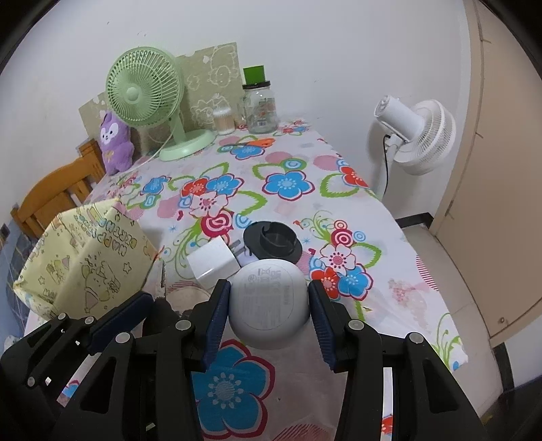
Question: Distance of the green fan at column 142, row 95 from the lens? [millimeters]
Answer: Its depth is about 316 millimeters.

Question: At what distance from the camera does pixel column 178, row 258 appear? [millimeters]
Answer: Close to 246 millimeters.

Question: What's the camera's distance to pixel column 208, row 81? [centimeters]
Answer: Pixel column 208, row 81 sits about 49.3 centimeters away.

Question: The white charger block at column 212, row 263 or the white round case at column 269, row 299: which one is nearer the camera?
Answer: I'd say the white round case.

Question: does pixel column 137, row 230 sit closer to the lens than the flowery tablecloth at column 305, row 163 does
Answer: Yes.

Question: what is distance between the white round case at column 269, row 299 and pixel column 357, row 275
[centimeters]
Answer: They're about 13.2 centimeters apart.

